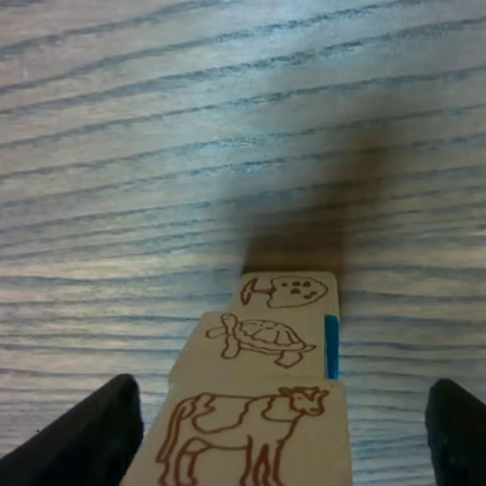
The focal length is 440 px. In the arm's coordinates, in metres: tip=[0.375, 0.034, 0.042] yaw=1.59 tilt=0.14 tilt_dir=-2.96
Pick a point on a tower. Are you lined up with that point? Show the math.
Tower: at (270, 336)
Going straight down, the gripper lands at: (298, 305)
Offset right in the image ≈ -0.005 m
Offset up in the image ≈ 0.011 m (measured parallel to the ground, though from here the point appears below the landing spot)
Image right, in the arm's axes = (cos(yaw), sin(yaw)) = (cos(1.59), sin(1.59)) = (-0.019, 1.000)
Image up, in the arm's axes = (-sin(yaw), cos(yaw)) = (-1.000, -0.019)
Move = offset right · image right + offset up · image up = -0.005 · (-0.019, 1.000) + 0.011 · (-1.000, -0.019) = (-0.011, -0.005) m
New position = tip + move = (0.375, 0.034) + (-0.011, -0.005) = (0.364, 0.029) m
Length of the move = √((-0.011)² + (-0.005)²) = 0.012 m
Lined up (within 0.02 m)? 0.012 < 0.02, so yes
